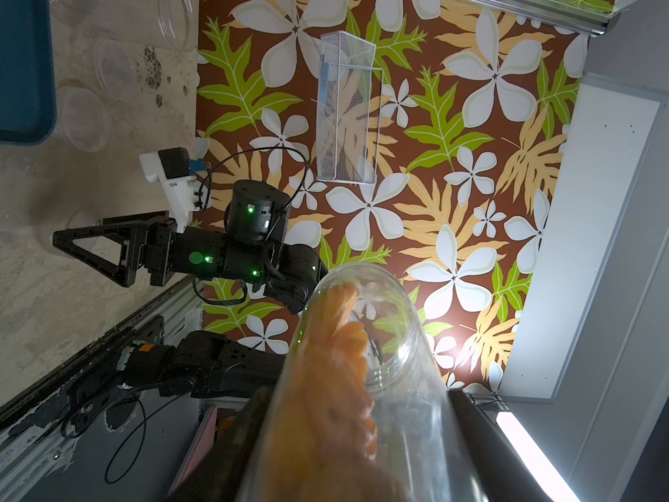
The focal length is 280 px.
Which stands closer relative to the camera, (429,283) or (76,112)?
(76,112)

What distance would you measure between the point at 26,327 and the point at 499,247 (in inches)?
36.22

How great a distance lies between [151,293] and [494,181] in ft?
2.751

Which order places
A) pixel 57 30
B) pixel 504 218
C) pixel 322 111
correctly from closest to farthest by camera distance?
1. pixel 57 30
2. pixel 322 111
3. pixel 504 218

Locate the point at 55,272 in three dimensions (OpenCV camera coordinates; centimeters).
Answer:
(-31.8, 2.3, 35.2)

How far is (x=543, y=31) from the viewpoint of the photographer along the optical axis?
66.3 cm

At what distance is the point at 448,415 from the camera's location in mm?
77

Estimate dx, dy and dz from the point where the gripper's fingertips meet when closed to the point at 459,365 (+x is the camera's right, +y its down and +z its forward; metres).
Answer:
(0.388, 0.288, 0.759)

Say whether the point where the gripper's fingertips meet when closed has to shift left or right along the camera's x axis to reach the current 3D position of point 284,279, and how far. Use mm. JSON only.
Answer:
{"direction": "left", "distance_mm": 71}

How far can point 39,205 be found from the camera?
321 mm

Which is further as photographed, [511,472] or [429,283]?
[429,283]

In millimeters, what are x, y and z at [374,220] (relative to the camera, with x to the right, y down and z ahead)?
(109, -78, 750)

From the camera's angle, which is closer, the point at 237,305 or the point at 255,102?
the point at 255,102

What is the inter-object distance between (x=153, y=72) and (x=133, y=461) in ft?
2.107

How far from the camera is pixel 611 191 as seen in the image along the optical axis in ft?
2.512

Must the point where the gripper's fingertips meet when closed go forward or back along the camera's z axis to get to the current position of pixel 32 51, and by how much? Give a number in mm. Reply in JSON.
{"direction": "forward", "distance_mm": 191}

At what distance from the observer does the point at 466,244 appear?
76.6cm

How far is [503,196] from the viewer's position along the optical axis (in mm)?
740

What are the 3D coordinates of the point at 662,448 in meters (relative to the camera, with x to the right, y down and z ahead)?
(1.711, 0.962, 1.317)

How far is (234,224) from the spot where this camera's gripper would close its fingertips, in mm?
292

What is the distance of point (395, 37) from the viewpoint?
2.172 ft

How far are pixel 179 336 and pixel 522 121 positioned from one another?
99.6 cm

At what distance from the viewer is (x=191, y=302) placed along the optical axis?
0.729m

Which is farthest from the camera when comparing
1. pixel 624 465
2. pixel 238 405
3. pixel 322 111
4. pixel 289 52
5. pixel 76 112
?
pixel 624 465

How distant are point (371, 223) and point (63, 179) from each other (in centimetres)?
57.5

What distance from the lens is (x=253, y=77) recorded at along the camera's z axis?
0.680m

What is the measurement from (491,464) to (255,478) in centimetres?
5.3
